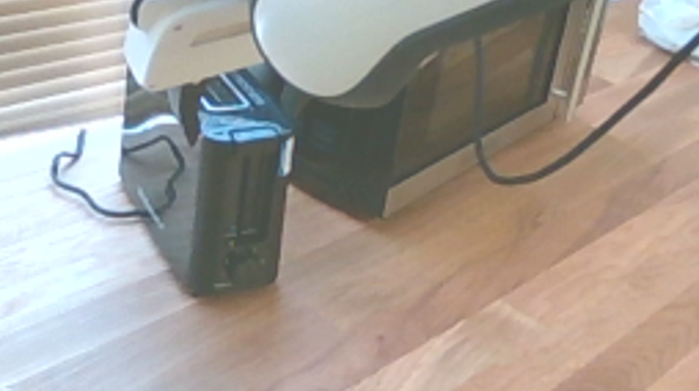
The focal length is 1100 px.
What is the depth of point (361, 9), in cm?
50.7
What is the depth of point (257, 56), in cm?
74.0
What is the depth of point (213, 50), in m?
0.710
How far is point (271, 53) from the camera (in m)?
0.550
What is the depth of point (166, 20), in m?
0.664
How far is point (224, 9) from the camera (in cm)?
68.0
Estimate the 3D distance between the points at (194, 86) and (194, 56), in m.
0.046
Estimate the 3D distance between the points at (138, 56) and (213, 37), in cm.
4.8
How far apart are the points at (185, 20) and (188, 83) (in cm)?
8.0
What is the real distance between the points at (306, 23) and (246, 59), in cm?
22.0
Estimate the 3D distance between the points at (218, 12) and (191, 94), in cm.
9.3
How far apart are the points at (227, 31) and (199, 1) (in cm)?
3.9
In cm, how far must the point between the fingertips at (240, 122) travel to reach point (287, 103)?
4.0
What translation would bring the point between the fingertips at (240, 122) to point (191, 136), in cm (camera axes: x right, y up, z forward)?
-3.1, -0.9, -4.2
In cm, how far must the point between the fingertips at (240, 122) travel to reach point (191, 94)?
9.2
